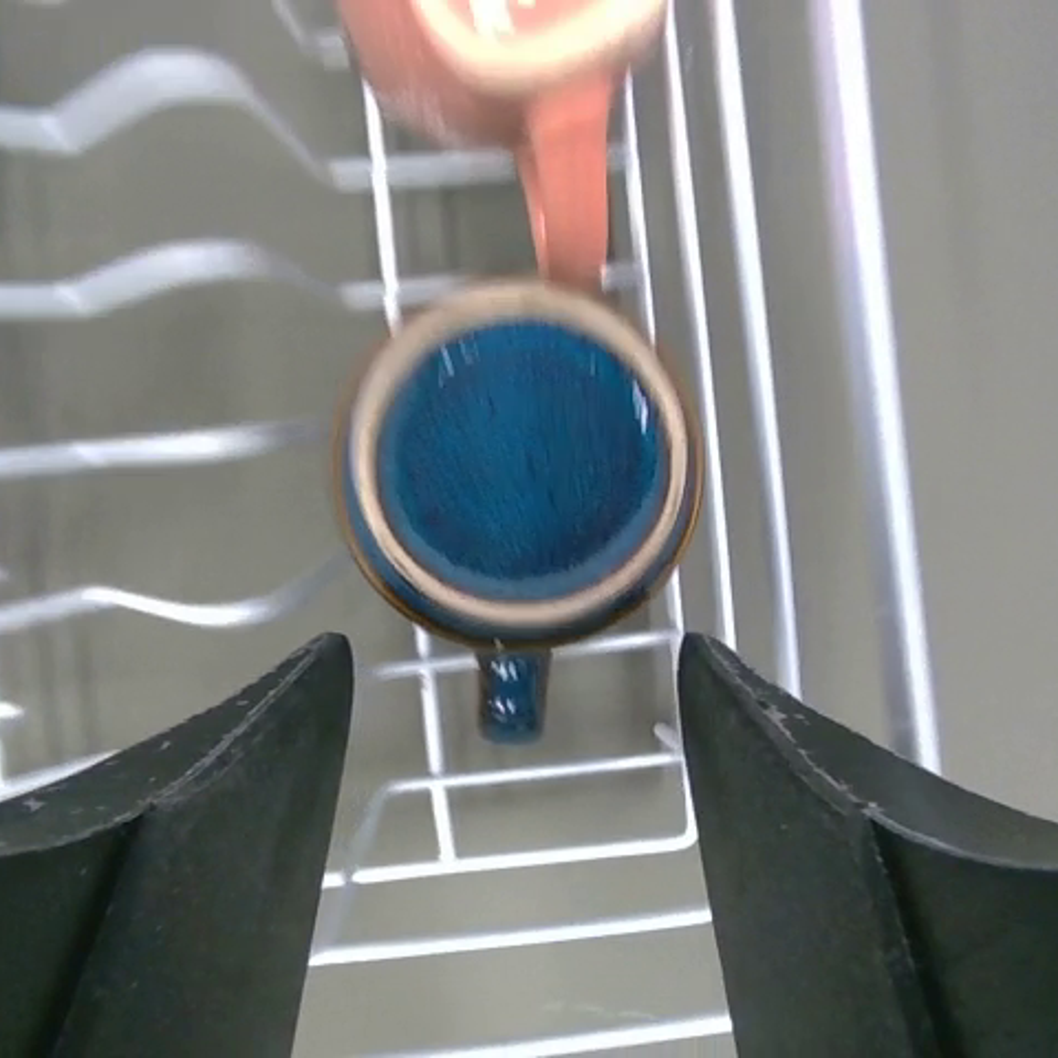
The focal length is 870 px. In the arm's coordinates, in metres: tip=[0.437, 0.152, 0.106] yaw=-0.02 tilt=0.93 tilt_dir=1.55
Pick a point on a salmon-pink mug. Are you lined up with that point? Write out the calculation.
Salmon-pink mug: at (519, 76)
Where the gripper would land, going straight down: (513, 653)
Offset right in the picture ≈ 0.000 m
Offset up in the picture ≈ 0.102 m
Picture right, in the arm's axes = (cos(yaw), sin(yaw)) = (cos(-0.02), sin(-0.02)) = (1.000, -0.020)
Picture up, in the arm's axes = (-sin(yaw), cos(yaw)) = (0.020, 1.000)
Move = offset right × picture right + offset up × picture up = 0.000 × (1.000, -0.020) + 0.102 × (0.020, 1.000) = (0.002, 0.102) m
Target = tip + move = (0.437, 0.152) + (0.002, 0.102) = (0.439, 0.254) m
Distance to move = √(0.002² + 0.102²) = 0.102 m
Lined up (within 0.02 m)? 0.102 ≥ 0.02, so no
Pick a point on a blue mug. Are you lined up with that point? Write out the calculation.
Blue mug: at (519, 446)
Where the gripper would land, going straight down: (513, 653)
Offset right in the picture ≈ 0.000 m
Offset up in the picture ≈ 0.034 m
Picture right, in the arm's axes = (cos(yaw), sin(yaw)) = (cos(-0.02), sin(-0.02)) = (1.000, -0.020)
Picture up, in the arm's axes = (-sin(yaw), cos(yaw)) = (0.020, 1.000)
Move = offset right × picture right + offset up × picture up = 0.000 × (1.000, -0.020) + 0.034 × (0.020, 1.000) = (0.001, 0.034) m
Target = tip + move = (0.437, 0.152) + (0.001, 0.034) = (0.438, 0.186) m
Distance to move = √(0.001² + 0.034²) = 0.034 m
Lined up (within 0.02 m)? 0.034 ≥ 0.02, so no
